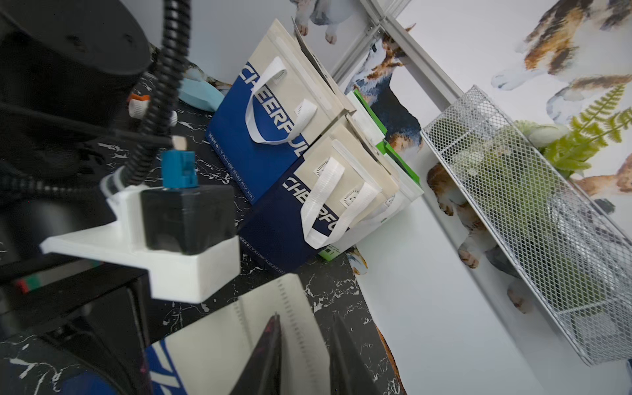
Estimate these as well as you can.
Would packing the white handle at [275, 71] away shrink the tally of items left of the gripper in the camera's view? Return JSON. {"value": "yes"}
Should a hand pushing the white handle at [275, 71] toward the gripper rest on its left side, camera's view? Return JSON. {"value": "yes"}
